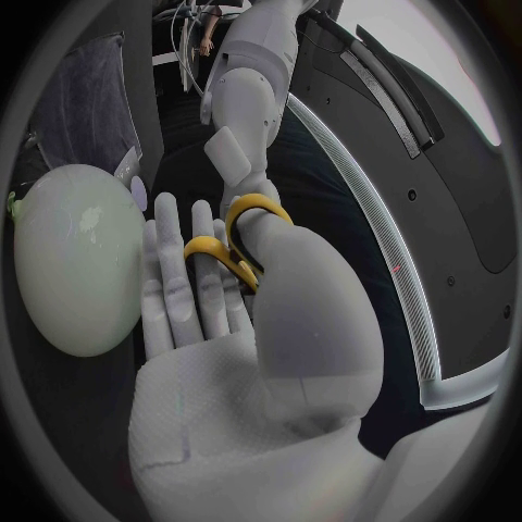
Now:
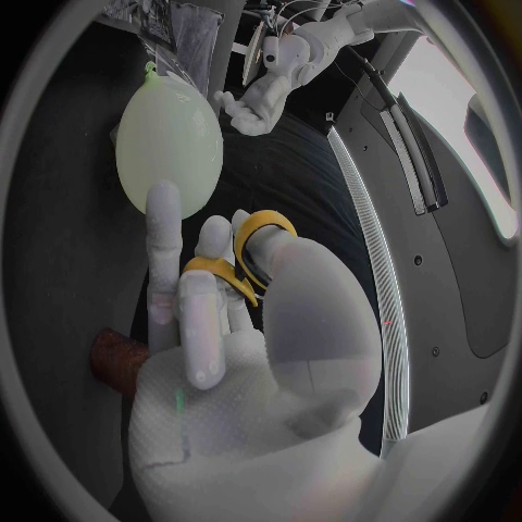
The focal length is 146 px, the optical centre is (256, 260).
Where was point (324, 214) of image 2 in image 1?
[306, 187]
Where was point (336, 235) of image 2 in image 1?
[323, 203]
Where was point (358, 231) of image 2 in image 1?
[344, 187]
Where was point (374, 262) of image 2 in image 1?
[369, 214]
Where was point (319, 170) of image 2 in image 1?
[288, 142]
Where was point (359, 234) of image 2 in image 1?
[345, 190]
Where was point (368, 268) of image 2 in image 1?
[363, 221]
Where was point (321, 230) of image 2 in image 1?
[306, 205]
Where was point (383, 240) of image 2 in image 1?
[373, 190]
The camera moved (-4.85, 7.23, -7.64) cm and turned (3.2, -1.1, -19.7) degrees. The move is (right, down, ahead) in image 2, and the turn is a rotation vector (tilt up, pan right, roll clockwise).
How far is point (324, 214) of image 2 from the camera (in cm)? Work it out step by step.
In image 1: (306, 187)
Lens distortion: too large to triangulate
Estimated depth ≈ 122.0 cm
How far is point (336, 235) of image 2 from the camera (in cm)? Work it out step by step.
In image 1: (323, 203)
Lens distortion: too large to triangulate
Estimated depth ≈ 119.0 cm
